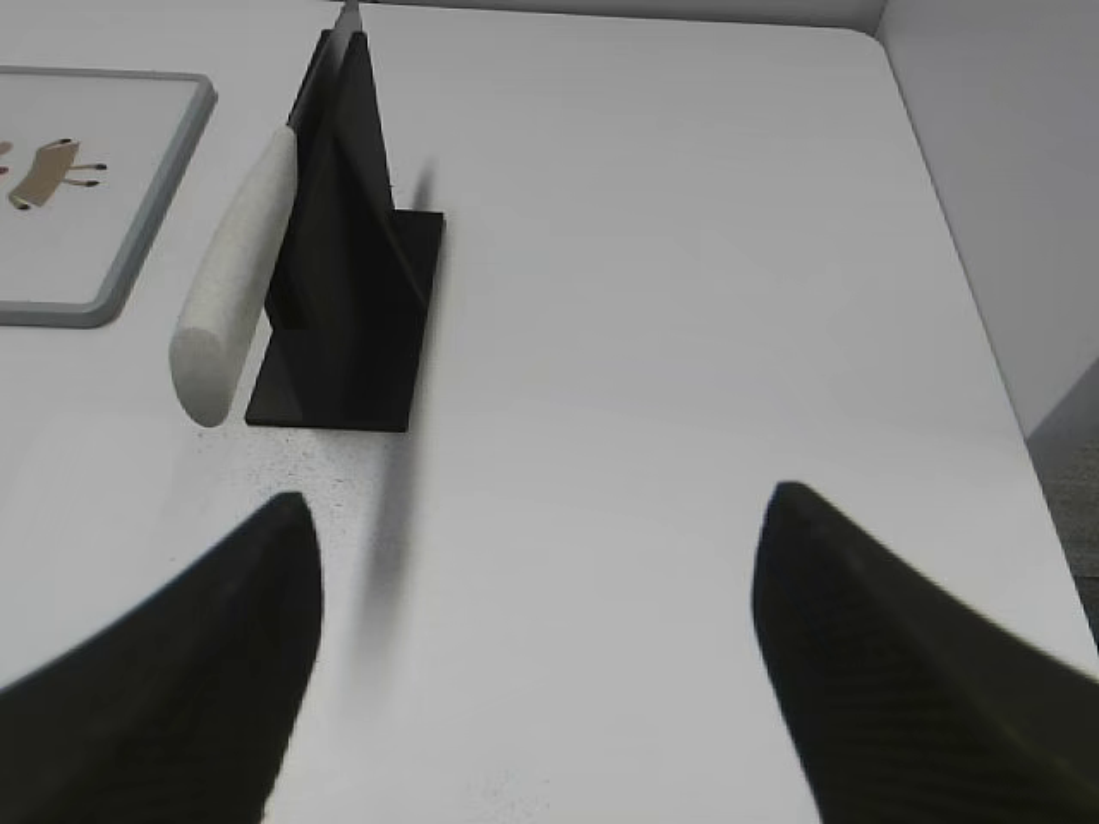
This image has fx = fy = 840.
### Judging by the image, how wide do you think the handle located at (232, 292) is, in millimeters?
21

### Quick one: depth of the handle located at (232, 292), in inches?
10.6

